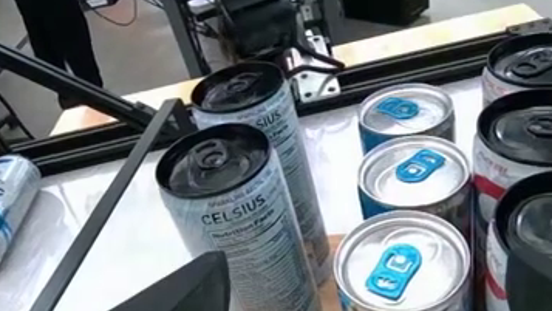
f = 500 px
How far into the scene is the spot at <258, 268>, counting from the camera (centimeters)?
23.9
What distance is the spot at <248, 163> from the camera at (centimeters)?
22.7
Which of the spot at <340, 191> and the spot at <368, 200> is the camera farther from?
spot at <340, 191>
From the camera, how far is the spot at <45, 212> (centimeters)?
61.3
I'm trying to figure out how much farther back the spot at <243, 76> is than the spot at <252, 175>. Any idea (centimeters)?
8.4
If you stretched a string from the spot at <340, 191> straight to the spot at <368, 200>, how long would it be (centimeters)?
27.7
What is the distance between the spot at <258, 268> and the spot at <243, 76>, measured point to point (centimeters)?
11.7
